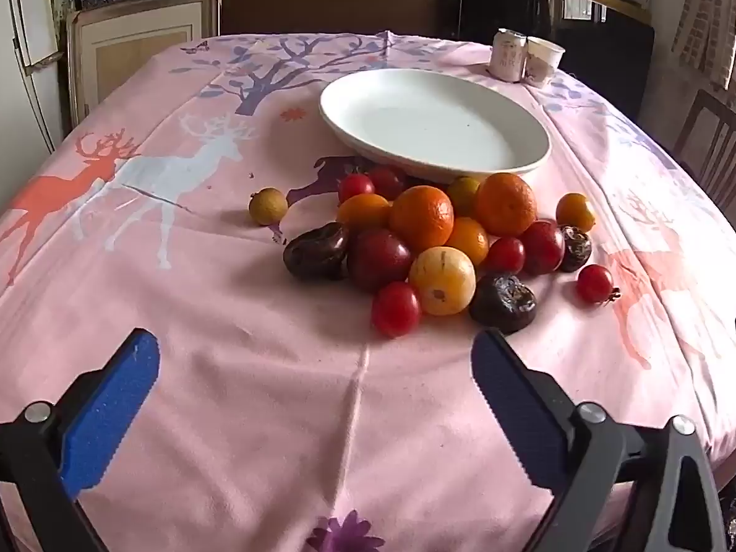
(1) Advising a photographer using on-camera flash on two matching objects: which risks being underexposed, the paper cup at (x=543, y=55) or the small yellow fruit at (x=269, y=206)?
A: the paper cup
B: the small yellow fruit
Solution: A
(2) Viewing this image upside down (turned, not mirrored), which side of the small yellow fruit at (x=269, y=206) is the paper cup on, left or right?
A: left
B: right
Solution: A
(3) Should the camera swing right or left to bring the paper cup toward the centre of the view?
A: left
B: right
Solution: B
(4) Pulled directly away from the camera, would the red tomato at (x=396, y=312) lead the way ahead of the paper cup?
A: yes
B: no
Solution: B
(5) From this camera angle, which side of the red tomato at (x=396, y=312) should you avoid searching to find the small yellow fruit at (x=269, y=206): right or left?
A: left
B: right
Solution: B
